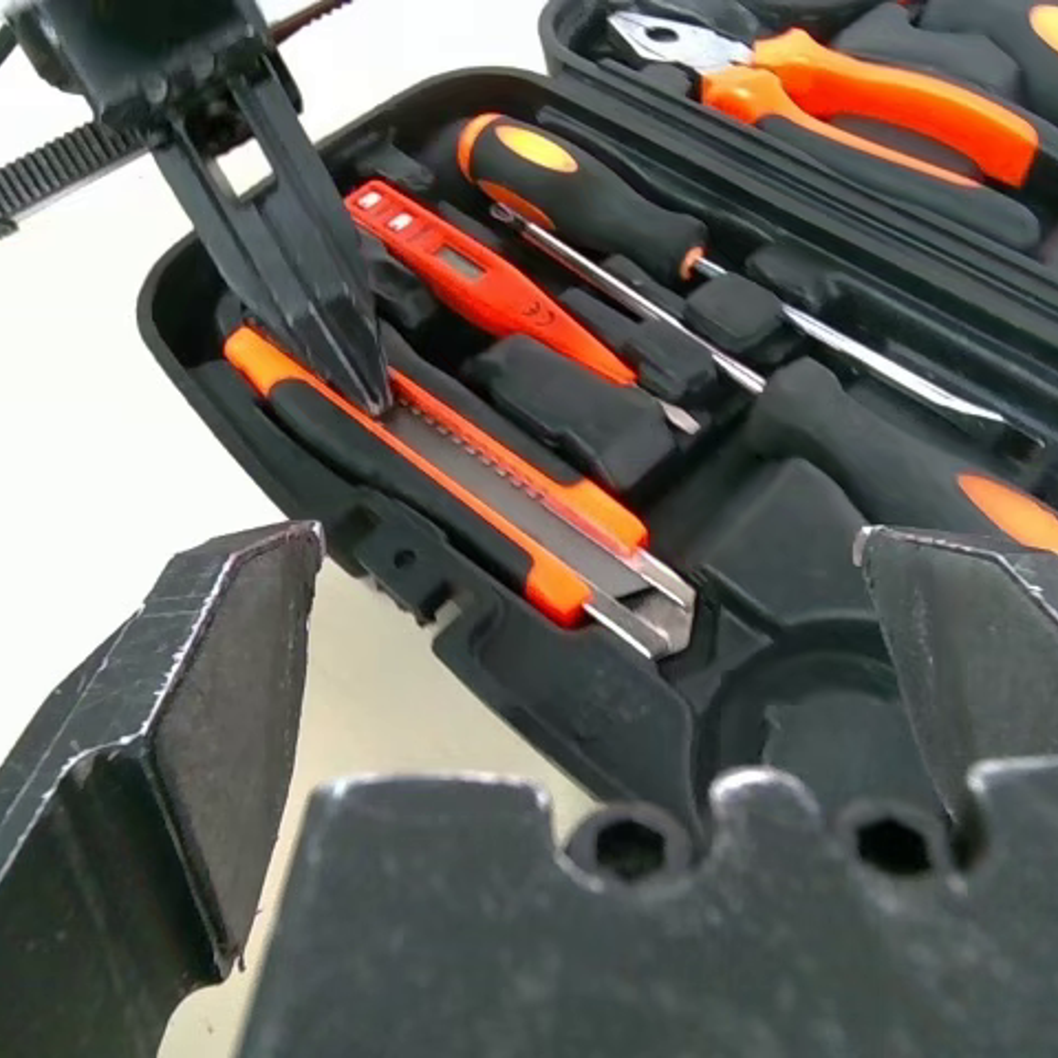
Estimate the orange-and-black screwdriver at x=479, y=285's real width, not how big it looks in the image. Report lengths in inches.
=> 0.7 in
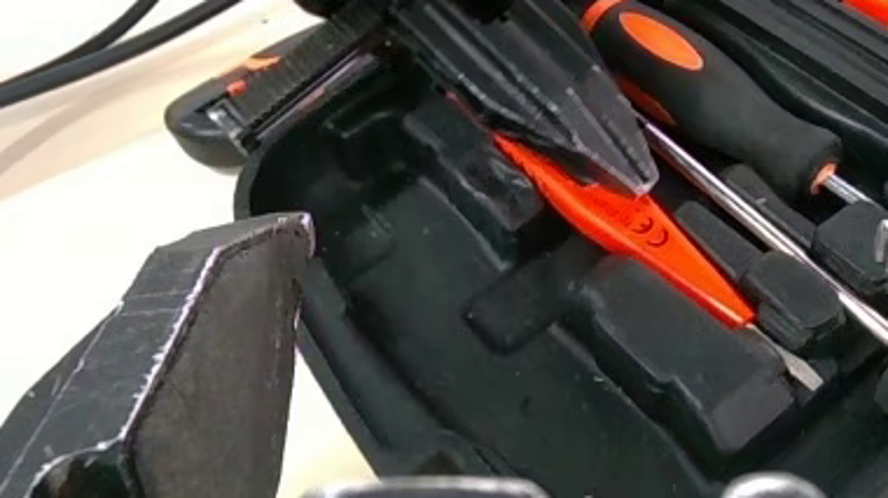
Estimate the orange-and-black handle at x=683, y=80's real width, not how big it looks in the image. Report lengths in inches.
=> 0.9 in
